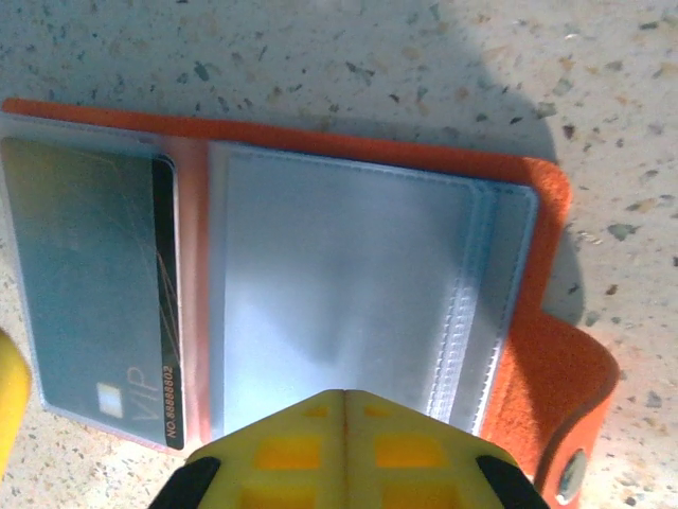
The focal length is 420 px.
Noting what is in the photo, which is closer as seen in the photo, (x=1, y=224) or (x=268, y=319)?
(x=268, y=319)

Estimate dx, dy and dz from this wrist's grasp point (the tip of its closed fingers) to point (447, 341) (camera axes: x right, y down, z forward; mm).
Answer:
(22, -17, -4)

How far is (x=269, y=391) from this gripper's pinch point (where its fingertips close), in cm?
2.4

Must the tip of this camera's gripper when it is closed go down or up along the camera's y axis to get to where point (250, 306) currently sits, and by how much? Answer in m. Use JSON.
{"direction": "up", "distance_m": 0.023}

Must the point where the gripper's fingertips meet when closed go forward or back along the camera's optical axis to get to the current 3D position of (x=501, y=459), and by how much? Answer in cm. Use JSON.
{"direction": "back", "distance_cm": 3.1}

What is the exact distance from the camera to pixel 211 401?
0.116 m

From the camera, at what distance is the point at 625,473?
89 millimetres

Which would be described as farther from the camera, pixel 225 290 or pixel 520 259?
pixel 225 290

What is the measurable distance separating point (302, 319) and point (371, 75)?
5.6 cm

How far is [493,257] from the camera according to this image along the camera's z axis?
0.082 m

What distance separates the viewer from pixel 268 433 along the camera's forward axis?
7.1 cm

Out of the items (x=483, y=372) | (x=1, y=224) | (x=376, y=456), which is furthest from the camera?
(x=1, y=224)

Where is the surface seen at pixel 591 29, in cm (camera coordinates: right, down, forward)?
(4.3, -3.9, 7.1)

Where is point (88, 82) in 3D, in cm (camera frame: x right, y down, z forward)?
(-7.0, -4.9, 11.3)

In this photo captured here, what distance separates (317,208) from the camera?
89 millimetres

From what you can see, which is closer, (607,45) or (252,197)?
(607,45)

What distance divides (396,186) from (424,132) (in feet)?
0.043

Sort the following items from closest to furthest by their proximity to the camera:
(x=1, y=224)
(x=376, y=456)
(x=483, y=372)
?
1. (x=376, y=456)
2. (x=483, y=372)
3. (x=1, y=224)

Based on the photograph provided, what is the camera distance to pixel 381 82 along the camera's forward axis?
0.085 metres

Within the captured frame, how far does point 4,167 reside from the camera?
115 millimetres

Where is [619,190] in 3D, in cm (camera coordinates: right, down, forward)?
(5.1, -1.3, 7.5)

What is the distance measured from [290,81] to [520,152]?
51 millimetres

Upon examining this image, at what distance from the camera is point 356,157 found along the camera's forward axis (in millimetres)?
88

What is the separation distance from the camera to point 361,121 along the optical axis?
89mm

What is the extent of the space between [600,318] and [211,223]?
0.088 metres

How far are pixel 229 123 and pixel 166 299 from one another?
48mm

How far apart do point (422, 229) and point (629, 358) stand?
0.162 feet
